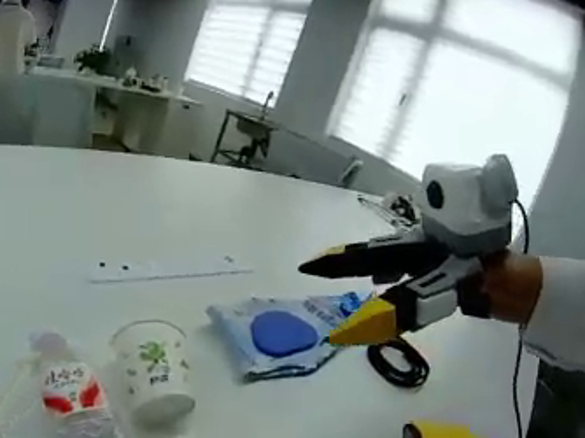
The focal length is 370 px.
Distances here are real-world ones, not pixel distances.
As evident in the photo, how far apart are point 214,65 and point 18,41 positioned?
101.05 inches

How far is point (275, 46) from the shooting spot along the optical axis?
3.546m

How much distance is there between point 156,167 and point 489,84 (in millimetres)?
2335

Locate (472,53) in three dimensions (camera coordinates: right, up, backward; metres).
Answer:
(1.373, 1.213, -2.282)

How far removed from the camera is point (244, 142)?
11.637 feet

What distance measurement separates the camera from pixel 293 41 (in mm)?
3404

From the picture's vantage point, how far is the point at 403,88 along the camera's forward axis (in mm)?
2665

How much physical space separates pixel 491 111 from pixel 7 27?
327.3 cm

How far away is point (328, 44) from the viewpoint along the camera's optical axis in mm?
3074

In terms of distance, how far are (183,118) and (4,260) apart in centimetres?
328.9

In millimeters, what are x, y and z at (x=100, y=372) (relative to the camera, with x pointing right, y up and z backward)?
(-181, -147, -299)

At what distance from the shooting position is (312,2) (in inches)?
125.19

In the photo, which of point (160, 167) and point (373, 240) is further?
point (160, 167)

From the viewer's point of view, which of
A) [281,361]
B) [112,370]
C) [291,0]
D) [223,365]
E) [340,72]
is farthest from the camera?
[291,0]

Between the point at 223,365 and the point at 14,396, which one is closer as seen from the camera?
the point at 14,396

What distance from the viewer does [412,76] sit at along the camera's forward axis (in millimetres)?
2613

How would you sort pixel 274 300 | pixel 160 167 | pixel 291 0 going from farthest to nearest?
1. pixel 291 0
2. pixel 160 167
3. pixel 274 300

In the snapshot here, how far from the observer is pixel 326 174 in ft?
6.557

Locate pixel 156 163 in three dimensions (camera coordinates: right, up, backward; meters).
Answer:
(-0.382, 0.166, -1.005)

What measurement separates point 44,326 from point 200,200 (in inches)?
22.46

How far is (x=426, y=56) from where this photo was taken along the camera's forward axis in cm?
252.5

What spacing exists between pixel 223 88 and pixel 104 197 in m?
3.691

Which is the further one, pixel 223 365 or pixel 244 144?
pixel 244 144
